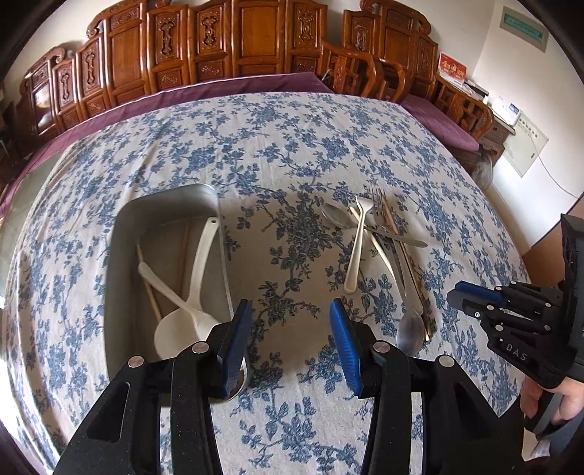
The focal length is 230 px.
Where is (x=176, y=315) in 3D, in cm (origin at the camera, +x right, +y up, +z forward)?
(-10.6, -6.1, 18.1)

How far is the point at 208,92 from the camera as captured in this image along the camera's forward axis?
2.387 ft

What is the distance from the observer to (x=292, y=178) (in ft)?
1.020

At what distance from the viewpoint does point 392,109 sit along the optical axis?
52.9 cm

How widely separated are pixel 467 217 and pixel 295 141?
1.132 feet

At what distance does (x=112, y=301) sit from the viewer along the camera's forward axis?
0.505 ft

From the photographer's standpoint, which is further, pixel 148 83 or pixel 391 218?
pixel 148 83

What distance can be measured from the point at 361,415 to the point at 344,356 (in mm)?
145

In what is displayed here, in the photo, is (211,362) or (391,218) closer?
(211,362)

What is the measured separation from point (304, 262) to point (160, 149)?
13.23 inches

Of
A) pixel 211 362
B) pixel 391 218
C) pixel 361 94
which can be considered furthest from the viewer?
pixel 361 94

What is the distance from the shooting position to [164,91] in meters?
0.769

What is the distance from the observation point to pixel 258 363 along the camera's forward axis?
0.185m

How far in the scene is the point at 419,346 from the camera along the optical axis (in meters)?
0.201

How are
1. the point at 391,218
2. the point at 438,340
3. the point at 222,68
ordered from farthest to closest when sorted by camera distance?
the point at 222,68, the point at 391,218, the point at 438,340

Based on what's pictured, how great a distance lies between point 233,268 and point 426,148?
50.3cm

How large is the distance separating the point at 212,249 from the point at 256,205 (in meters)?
0.080

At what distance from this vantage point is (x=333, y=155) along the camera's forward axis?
1.155ft

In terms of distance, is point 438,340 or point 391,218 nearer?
point 438,340

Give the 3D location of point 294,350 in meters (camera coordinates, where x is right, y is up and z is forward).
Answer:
(0.003, -0.095, 0.195)

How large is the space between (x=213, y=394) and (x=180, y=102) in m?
0.969

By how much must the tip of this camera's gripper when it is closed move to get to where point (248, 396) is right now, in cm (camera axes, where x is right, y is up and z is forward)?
(-3.9, -9.8, 3.7)

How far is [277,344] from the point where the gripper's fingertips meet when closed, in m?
0.086

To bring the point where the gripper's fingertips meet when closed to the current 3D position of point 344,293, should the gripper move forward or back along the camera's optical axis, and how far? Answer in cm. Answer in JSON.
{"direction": "forward", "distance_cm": 9.9}

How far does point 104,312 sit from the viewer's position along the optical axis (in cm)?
13.7

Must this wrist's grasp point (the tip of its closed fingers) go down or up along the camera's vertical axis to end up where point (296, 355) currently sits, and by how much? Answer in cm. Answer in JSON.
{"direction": "down", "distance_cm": 6.4}

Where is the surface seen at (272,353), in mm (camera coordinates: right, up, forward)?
(-18, -97, 191)
